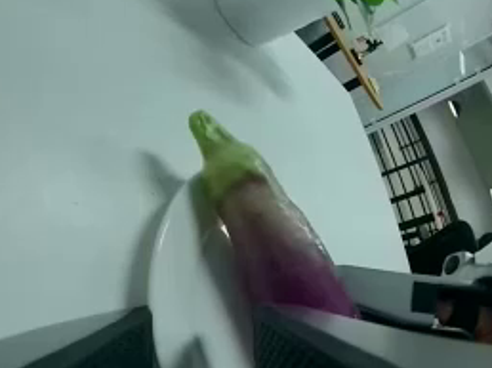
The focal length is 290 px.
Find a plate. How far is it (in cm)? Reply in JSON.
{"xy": [203, 317], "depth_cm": 11.6}
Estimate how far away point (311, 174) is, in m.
0.28
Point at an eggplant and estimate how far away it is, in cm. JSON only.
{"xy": [283, 262], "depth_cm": 11.5}
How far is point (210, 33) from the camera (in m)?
0.24
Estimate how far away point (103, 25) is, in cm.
15.1
